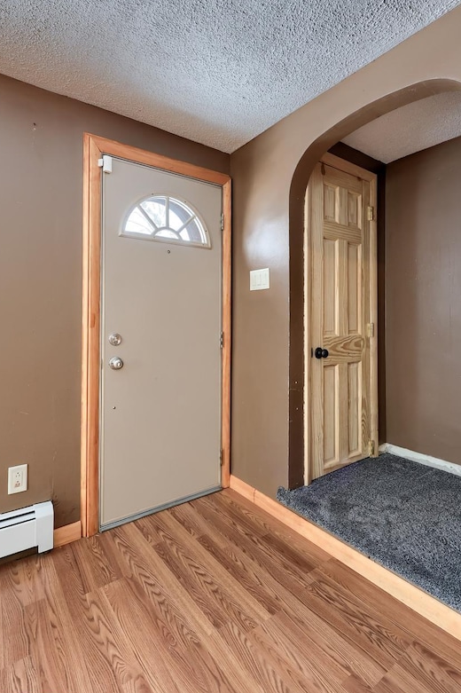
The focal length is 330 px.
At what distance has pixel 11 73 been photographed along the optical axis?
1429 mm

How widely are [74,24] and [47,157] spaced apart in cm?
61

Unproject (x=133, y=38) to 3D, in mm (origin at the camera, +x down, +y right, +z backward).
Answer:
(-1289, -406, -1258)

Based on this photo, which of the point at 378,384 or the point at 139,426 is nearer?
the point at 139,426

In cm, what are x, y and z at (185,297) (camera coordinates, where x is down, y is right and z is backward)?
(-32, -29, -210)

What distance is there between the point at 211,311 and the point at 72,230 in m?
0.98

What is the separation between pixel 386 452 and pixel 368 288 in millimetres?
1276

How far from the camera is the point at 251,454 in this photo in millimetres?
2268

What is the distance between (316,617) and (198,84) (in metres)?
2.40

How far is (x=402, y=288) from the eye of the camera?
8.40 feet

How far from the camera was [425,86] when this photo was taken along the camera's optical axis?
1333 mm

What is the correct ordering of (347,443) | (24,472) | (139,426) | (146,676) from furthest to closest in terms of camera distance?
1. (347,443)
2. (139,426)
3. (24,472)
4. (146,676)

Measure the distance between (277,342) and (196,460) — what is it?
941 mm

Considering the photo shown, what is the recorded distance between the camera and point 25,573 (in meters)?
1.57

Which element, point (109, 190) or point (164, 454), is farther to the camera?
point (164, 454)

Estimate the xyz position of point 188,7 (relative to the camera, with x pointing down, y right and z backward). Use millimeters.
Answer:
(-1275, -158, -1130)

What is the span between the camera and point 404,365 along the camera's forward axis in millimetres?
2608

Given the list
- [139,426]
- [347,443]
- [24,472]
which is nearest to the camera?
[24,472]

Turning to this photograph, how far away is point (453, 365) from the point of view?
234 centimetres

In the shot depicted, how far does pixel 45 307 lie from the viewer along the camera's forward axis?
1.66m

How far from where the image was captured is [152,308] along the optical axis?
196 cm

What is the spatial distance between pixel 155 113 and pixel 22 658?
96.8 inches

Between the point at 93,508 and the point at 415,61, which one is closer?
the point at 415,61
